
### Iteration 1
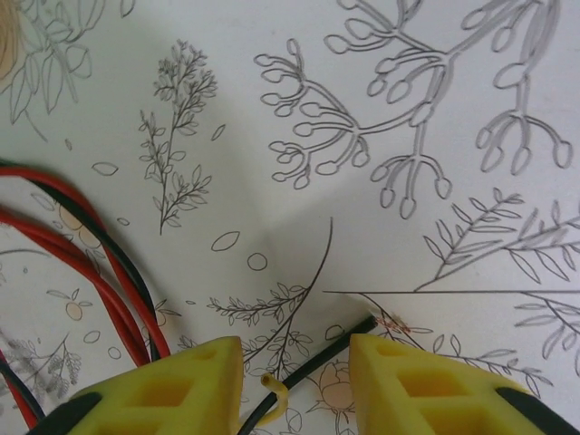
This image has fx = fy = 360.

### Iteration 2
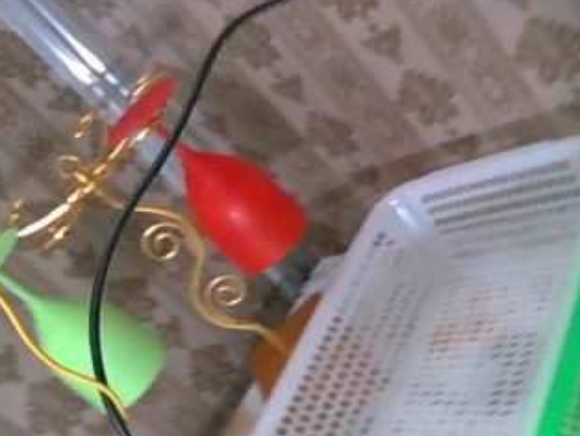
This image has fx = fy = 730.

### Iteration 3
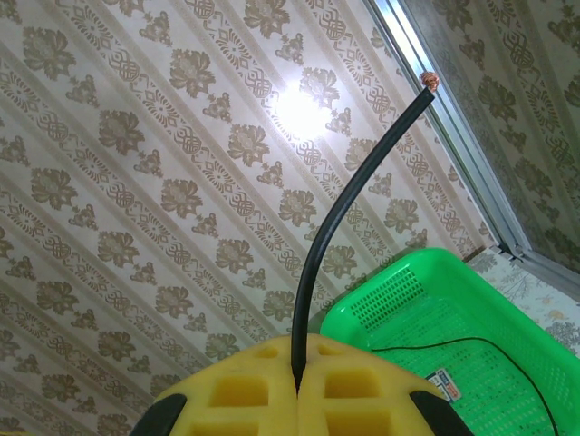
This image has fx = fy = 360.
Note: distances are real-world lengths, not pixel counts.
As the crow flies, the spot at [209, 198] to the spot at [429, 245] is 416 mm.
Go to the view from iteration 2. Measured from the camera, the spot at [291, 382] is 621 mm away.
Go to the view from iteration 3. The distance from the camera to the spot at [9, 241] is 563 mm.
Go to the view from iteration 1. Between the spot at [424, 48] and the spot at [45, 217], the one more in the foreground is the spot at [424, 48].
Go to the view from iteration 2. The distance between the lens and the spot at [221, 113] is 873 mm.
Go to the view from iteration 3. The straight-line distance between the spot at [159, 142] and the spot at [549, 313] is 633 mm.
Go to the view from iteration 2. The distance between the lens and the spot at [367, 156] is 809 mm.
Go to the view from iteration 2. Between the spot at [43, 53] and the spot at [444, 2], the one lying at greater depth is the spot at [43, 53].
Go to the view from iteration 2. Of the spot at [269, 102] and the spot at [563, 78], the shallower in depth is the spot at [563, 78].
